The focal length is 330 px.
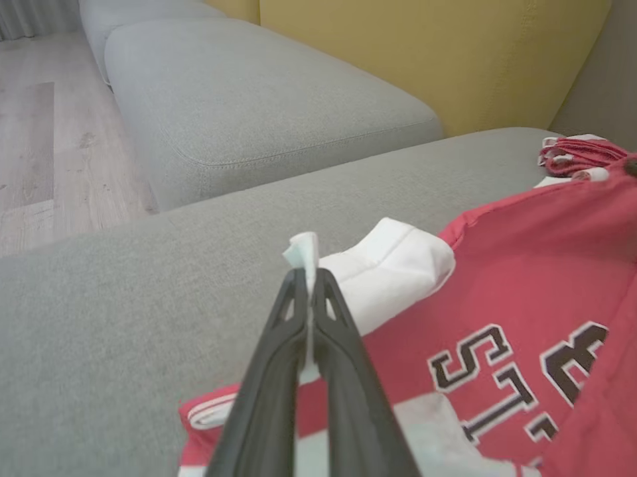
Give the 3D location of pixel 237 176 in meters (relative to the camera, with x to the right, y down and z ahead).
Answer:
(-0.121, -0.092, 0.481)

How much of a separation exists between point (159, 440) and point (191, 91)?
619 millimetres

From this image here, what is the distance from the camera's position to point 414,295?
147mm

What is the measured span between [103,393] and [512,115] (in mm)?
809

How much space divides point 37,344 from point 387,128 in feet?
1.904

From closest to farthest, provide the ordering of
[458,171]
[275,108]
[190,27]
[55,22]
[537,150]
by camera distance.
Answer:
[458,171] → [537,150] → [275,108] → [190,27] → [55,22]

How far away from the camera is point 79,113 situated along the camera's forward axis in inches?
53.69

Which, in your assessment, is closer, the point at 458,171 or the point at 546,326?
the point at 546,326

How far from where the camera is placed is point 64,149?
44.35 inches

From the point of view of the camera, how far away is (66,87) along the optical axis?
5.263 ft

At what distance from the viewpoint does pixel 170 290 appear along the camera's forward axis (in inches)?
9.21

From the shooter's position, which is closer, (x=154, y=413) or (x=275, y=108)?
(x=154, y=413)

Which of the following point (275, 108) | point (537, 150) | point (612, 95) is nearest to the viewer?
point (537, 150)

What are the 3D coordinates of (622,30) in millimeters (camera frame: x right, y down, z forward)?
(618, -425, 649)

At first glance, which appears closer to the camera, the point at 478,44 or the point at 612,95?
the point at 478,44

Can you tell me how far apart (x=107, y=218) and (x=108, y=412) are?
0.850 meters

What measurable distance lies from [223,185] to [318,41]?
0.800 meters

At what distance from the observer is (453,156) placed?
0.444 m

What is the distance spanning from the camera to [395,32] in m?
0.782

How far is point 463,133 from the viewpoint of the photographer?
0.712 meters

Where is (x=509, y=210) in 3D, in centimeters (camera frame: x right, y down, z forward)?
(15.1, -2.2, 26.0)

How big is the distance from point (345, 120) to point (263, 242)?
0.379m

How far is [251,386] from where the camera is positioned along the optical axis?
62 millimetres
